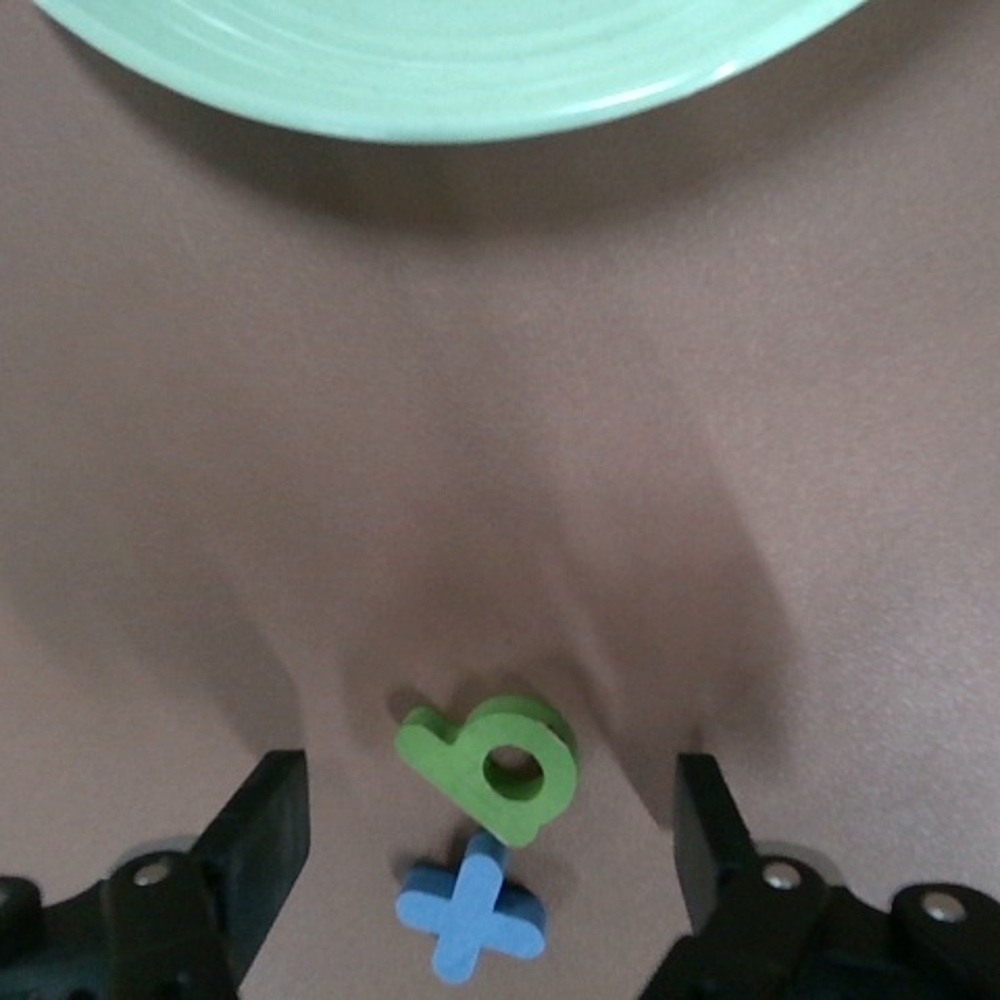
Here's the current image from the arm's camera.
vertical distance from gripper axis to the green plate at (388, 71) (gripper frame) in cm? Leave out the unit. Use signs: + is up.
13.1
Check whether the green plate at (388, 71) lies right of the TCP.
no
